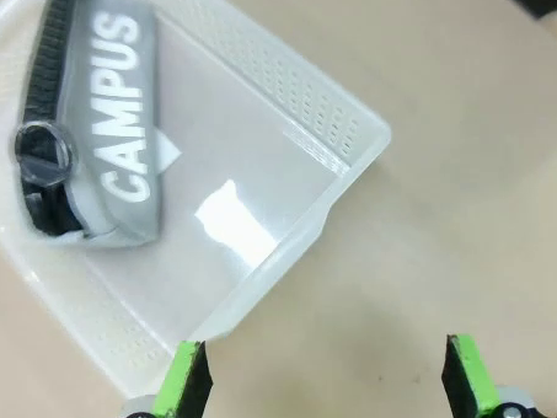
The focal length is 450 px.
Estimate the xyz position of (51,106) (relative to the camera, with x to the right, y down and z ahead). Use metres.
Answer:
(-0.132, -0.059, 0.231)

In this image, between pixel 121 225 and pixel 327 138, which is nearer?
pixel 121 225

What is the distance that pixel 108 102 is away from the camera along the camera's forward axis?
0.954 ft

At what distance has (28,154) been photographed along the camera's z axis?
22.3cm

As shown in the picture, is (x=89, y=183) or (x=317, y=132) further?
(x=317, y=132)

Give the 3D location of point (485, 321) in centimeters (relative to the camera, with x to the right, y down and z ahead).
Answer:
(14.7, 8.1, 28.9)

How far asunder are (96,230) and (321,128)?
0.161 metres

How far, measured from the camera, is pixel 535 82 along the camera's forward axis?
31.2 cm

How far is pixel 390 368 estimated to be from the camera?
0.289 m

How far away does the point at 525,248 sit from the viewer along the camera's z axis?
11.56 inches

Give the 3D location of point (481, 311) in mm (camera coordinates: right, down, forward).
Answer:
(144, 74, 290)

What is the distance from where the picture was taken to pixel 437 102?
1.033ft

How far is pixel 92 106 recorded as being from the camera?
28.3cm

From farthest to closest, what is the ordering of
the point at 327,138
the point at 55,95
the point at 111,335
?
the point at 327,138 > the point at 111,335 > the point at 55,95

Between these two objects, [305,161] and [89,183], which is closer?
[89,183]

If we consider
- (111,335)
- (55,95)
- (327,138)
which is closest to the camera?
(55,95)

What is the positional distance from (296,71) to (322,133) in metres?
0.052

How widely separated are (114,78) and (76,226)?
0.115 meters

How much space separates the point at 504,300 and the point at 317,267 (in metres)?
0.139

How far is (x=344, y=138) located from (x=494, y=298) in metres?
0.158

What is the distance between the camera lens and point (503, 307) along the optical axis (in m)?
0.289

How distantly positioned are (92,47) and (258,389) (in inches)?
10.66

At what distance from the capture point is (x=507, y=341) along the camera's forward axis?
0.285 m
